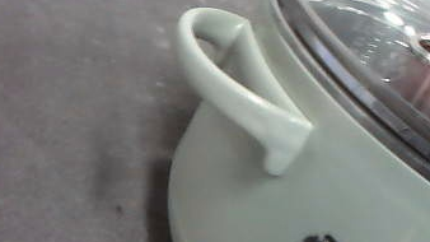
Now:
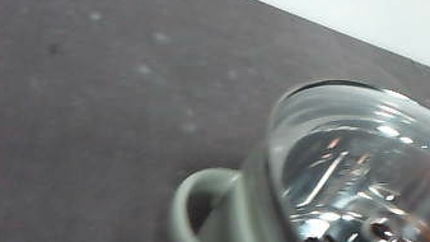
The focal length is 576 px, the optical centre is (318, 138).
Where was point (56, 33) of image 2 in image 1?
out of view
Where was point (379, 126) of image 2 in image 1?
[383, 12]
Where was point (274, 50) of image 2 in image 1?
out of view
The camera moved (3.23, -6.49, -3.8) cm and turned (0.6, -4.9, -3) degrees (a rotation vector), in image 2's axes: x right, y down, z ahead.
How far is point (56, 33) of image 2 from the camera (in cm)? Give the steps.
Match in image 1: out of view, so can't triangulate
Depth by eye ≈ 50.8 cm
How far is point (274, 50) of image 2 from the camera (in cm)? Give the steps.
Match in image 1: out of view, so can't triangulate
Depth by eye ≈ 70.4 cm
